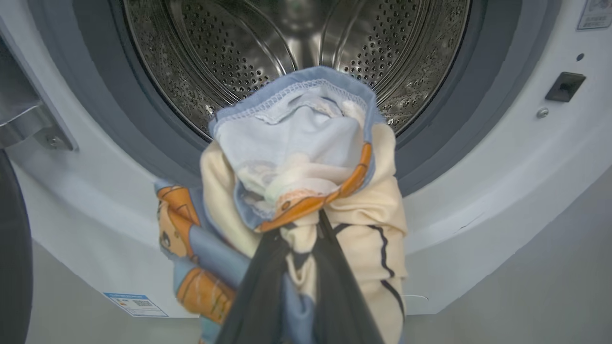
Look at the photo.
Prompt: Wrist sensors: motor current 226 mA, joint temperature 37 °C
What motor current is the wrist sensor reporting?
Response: 226 mA

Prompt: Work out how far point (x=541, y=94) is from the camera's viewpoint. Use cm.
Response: About 16.4 cm

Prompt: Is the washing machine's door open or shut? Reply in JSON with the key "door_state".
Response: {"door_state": "open"}

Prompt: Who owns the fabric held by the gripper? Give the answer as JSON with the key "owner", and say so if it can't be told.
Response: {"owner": "can't tell from the photo"}

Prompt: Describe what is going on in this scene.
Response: A gripper is holding a bundle of light blue and cream fabric with orange cartoon-like patterns in front of a front-loading washing machine. Behind the fabric, the shiny perforated metal inside of the machine can be seen, surrounded by a grey seal and a white front.

